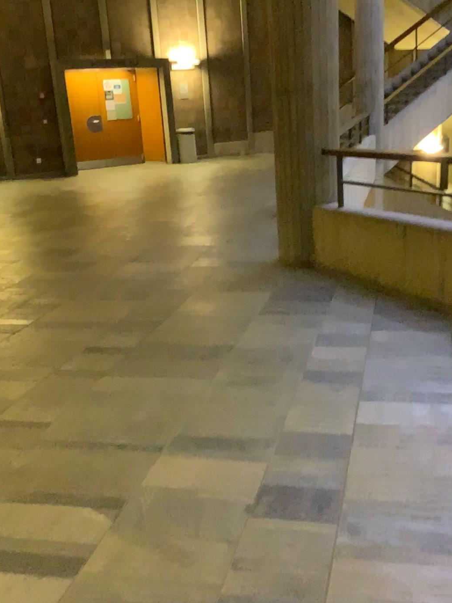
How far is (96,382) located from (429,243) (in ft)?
7.47

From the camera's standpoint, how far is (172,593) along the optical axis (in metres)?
2.03

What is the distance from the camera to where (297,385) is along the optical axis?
342cm

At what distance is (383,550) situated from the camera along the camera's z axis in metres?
2.13

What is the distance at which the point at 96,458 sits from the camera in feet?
9.39

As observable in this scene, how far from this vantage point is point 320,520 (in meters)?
2.32

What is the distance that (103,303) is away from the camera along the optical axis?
16.2 ft

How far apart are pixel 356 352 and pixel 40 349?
1.83m

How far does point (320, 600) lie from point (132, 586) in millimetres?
553

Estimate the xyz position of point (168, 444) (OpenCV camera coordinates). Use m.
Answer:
(-0.24, 0.60, 2.93)

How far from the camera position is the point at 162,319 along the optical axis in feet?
14.8

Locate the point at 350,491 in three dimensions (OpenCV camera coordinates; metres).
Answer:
(0.44, 0.67, 2.47)

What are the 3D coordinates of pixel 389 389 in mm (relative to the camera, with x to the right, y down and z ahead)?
(777, 415, 3296)

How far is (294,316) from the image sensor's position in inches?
176

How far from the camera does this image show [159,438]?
118 inches
